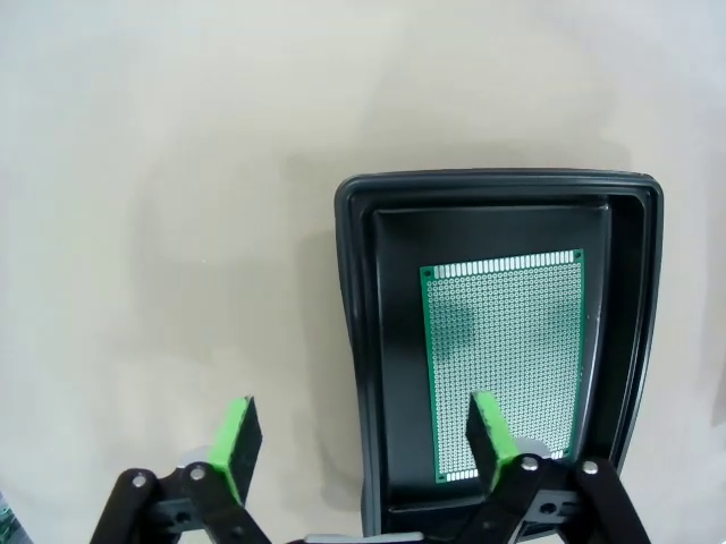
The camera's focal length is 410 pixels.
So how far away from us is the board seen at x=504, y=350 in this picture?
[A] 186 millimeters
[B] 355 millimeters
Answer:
[A]
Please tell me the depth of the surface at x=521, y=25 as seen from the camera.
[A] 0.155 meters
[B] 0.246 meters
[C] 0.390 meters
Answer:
[A]
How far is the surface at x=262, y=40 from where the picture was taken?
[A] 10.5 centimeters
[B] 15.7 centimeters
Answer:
[B]
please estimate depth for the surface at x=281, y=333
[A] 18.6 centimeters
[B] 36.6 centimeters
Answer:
[A]
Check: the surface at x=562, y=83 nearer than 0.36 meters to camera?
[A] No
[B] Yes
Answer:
[B]
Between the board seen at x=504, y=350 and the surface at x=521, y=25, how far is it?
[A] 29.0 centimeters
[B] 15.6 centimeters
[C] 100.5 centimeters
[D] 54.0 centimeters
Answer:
[B]
